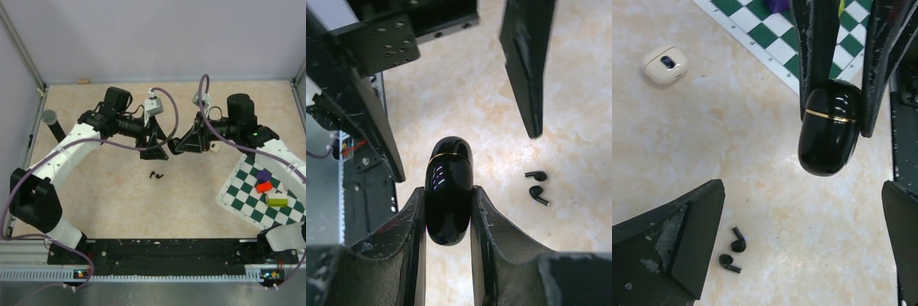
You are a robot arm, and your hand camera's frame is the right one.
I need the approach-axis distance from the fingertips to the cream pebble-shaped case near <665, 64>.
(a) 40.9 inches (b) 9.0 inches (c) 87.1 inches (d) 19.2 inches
(b)
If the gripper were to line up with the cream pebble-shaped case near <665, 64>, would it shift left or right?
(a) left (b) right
(a)
